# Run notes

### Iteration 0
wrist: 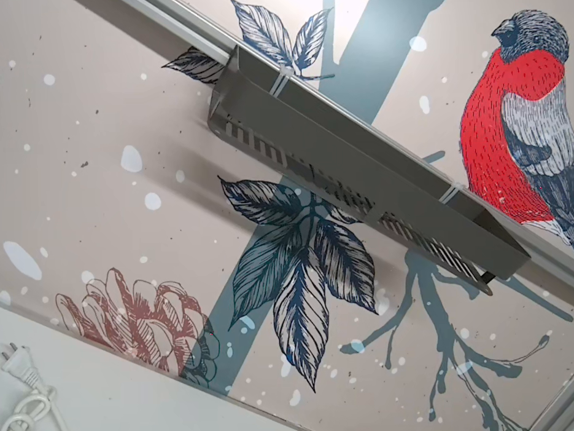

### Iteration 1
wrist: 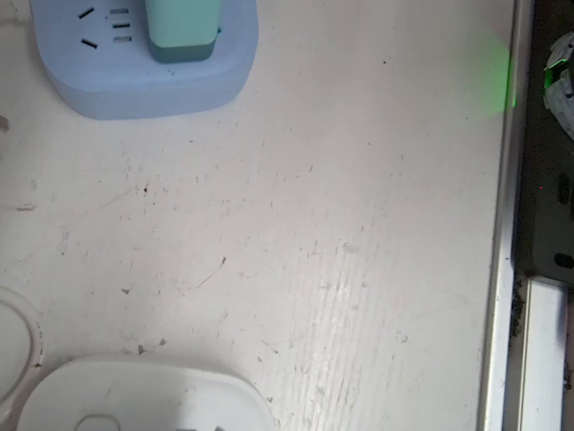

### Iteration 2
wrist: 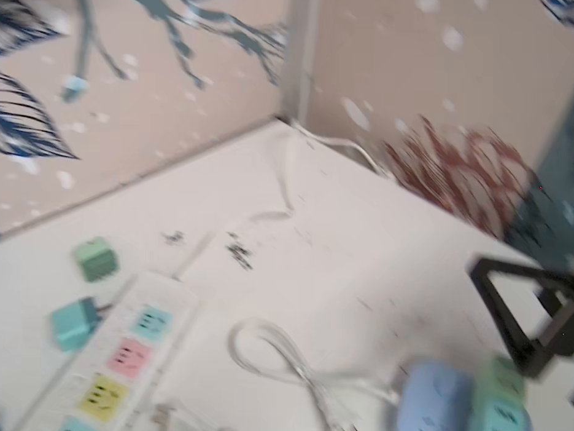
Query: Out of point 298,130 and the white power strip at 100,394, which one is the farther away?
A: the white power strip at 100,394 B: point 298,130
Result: B
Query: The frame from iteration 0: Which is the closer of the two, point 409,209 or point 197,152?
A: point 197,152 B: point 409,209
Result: B
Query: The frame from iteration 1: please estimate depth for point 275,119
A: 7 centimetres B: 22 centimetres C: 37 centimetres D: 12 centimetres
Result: B
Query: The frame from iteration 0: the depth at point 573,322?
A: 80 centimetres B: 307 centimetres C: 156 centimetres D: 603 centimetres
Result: A
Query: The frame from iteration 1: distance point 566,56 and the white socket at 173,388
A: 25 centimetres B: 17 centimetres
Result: A
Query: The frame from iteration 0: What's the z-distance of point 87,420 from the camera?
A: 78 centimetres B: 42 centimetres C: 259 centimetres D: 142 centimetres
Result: B
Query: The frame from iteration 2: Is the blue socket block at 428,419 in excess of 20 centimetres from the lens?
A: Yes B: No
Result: A
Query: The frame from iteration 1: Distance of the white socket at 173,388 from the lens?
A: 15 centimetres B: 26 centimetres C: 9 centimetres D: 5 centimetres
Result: A
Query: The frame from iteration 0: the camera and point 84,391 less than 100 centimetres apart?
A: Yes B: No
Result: A
